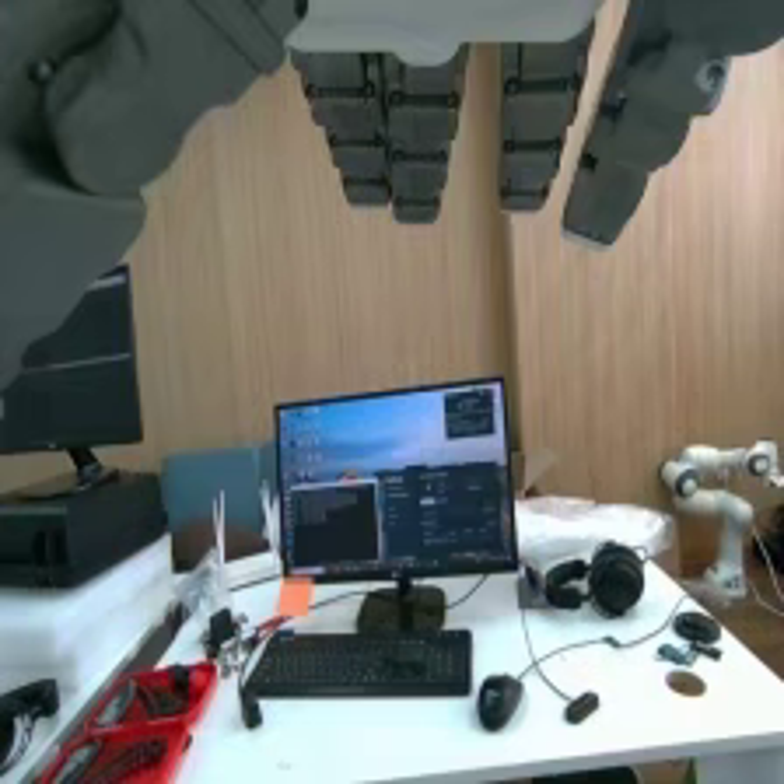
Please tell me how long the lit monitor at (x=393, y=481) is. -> About 53 cm, I think.
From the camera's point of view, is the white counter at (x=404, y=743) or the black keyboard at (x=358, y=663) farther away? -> The black keyboard sits farther back.
